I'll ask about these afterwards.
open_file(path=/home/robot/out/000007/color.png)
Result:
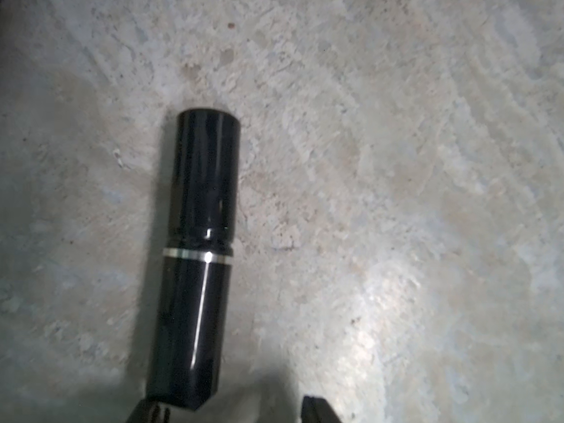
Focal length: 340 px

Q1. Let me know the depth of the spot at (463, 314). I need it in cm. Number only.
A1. 12.4

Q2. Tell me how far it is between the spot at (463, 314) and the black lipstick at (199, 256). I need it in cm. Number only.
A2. 9.3

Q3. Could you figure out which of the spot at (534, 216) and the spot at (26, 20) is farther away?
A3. spot at (534, 216)

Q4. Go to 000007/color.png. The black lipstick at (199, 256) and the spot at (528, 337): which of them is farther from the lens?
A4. spot at (528, 337)

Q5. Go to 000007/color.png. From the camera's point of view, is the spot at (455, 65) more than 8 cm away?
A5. yes

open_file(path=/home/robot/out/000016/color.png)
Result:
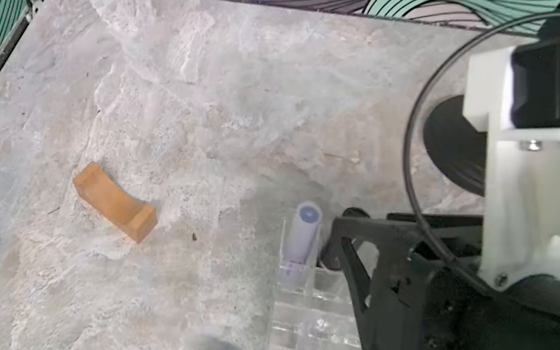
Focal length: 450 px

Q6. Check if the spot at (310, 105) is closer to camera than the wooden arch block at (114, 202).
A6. no

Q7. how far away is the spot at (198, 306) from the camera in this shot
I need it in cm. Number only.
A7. 36.0

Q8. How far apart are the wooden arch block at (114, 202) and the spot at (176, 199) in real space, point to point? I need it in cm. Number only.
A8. 5.5

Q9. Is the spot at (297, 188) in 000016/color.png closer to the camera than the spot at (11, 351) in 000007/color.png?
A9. no

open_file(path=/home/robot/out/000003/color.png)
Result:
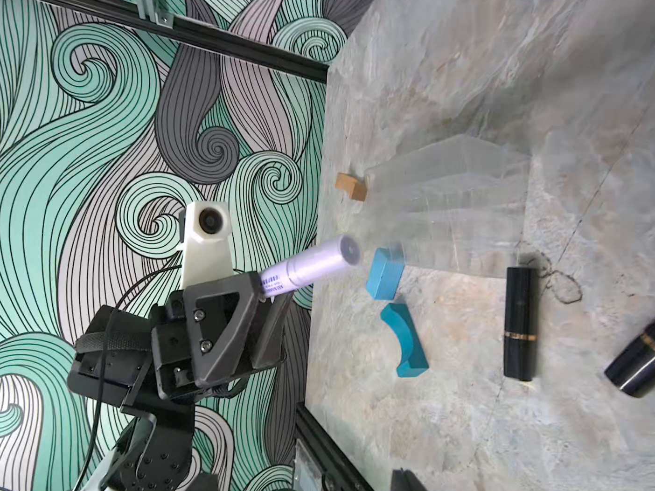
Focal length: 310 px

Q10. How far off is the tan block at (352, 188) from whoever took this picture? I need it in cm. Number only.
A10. 53.2

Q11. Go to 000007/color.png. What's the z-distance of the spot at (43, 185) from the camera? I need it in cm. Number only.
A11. 9.8

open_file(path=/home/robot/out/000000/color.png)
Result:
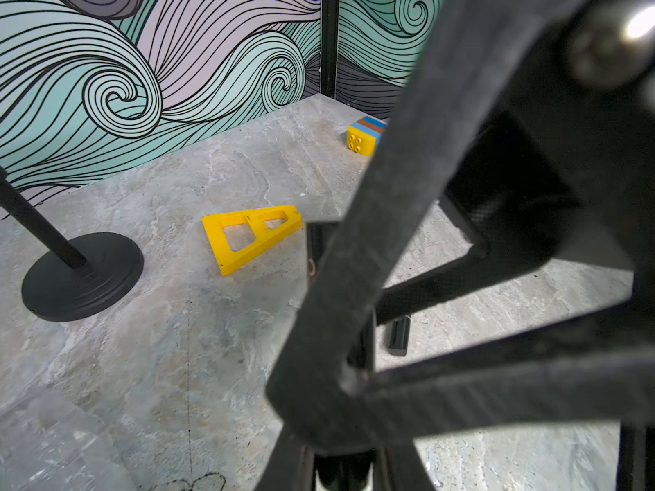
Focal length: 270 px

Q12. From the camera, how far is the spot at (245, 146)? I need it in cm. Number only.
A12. 55.0

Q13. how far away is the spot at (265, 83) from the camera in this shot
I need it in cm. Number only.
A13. 64.6

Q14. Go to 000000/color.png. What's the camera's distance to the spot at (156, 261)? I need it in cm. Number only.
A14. 36.3

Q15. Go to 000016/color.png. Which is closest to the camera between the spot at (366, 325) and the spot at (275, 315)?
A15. spot at (366, 325)

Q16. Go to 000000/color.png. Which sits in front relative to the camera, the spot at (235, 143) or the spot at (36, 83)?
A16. spot at (36, 83)

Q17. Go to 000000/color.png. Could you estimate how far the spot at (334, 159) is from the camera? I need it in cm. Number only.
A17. 53.0

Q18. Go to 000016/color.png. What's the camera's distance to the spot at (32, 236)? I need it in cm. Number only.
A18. 36.9

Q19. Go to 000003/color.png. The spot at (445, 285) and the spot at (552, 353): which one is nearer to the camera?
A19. spot at (552, 353)

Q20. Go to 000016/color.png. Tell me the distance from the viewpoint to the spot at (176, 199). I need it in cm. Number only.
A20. 40.7

